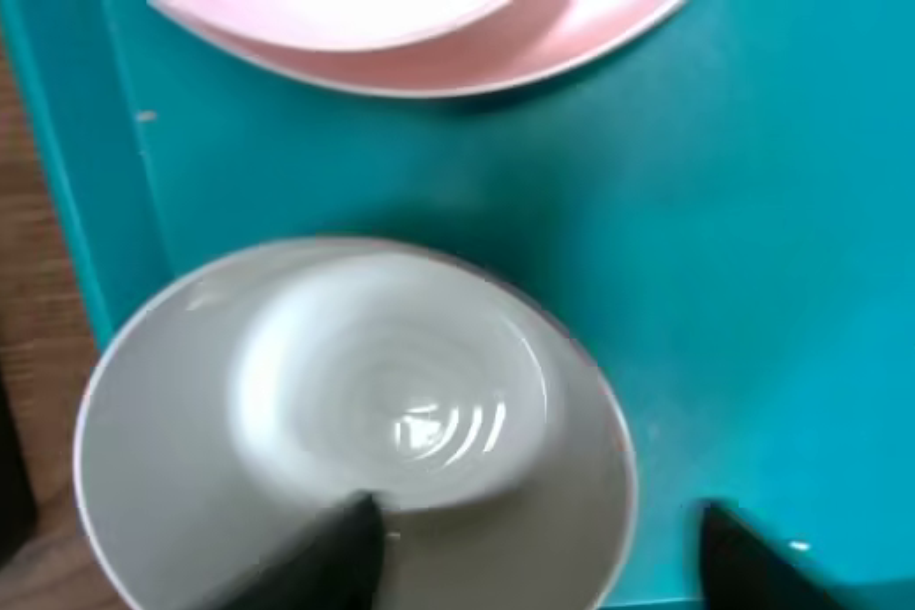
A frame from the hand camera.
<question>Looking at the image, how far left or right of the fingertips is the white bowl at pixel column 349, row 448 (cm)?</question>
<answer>left: 5.6 centimetres</answer>
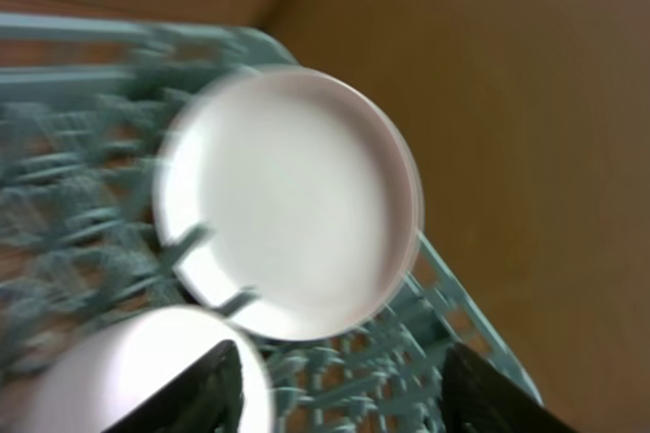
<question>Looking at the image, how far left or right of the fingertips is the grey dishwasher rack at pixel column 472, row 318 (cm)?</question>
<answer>right: 13.2 centimetres</answer>
